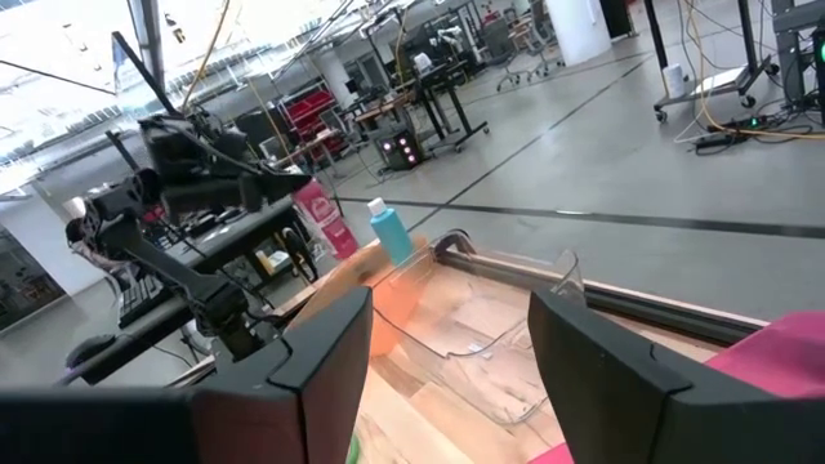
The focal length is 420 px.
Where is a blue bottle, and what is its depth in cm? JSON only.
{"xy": [391, 231], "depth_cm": 73.7}
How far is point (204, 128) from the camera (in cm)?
60.0
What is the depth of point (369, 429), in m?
0.498
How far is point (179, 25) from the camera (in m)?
4.774
